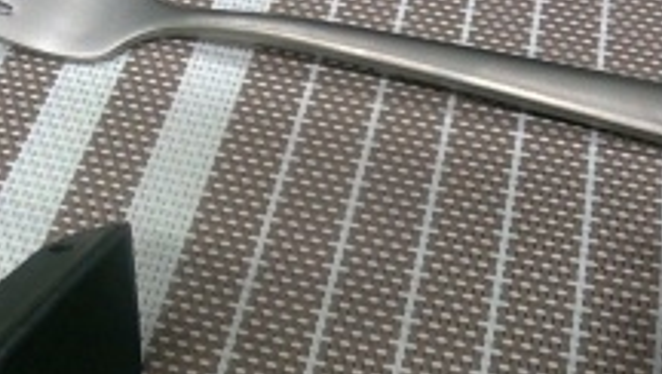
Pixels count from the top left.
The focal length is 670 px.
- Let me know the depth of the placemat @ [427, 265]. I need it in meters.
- Roughly 0.106 meters.
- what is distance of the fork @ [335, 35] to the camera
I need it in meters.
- Roughly 0.122 meters.
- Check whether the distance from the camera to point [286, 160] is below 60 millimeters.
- No.
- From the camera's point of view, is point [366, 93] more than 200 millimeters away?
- No.
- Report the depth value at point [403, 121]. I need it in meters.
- Roughly 0.119 meters.
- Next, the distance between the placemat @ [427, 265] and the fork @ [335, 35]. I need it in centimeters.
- Roughly 4.5 centimeters.
